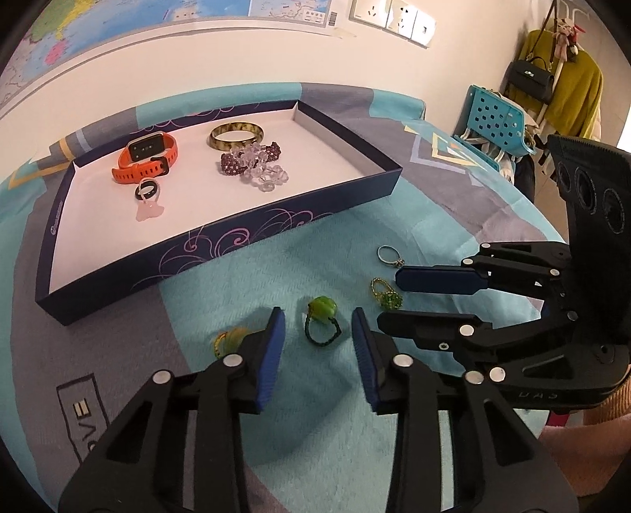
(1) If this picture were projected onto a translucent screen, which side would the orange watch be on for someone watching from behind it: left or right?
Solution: Right.
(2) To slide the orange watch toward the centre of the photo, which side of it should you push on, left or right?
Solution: Left.
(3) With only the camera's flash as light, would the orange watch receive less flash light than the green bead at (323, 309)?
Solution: Yes.
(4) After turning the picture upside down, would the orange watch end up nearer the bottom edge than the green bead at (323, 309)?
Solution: Yes.
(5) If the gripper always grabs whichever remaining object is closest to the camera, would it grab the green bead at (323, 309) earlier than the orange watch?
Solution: Yes.
